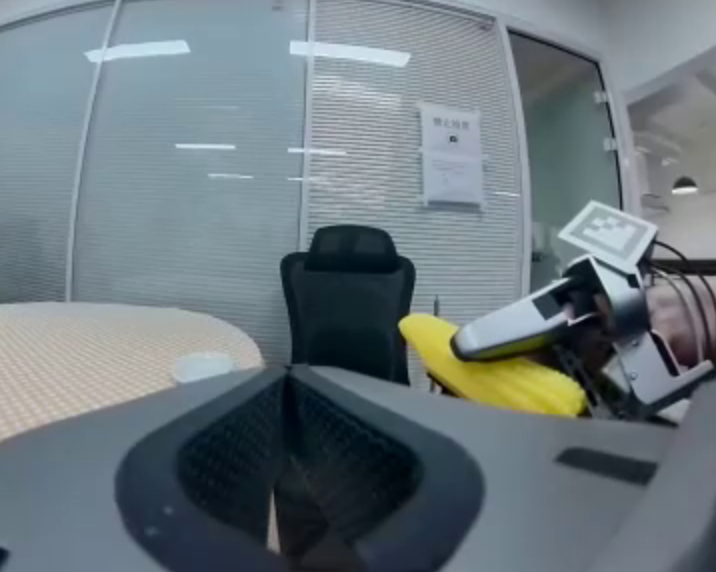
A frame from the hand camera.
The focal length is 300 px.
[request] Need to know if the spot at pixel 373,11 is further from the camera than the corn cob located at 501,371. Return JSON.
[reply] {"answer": true}
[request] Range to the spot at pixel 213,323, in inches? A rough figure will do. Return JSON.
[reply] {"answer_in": 38}
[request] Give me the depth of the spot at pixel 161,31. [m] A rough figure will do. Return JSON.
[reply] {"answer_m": 0.93}
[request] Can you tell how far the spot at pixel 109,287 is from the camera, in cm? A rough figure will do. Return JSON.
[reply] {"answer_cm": 106}
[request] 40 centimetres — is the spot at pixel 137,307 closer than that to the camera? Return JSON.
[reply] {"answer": false}
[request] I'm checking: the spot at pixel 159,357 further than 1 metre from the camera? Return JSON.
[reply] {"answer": false}
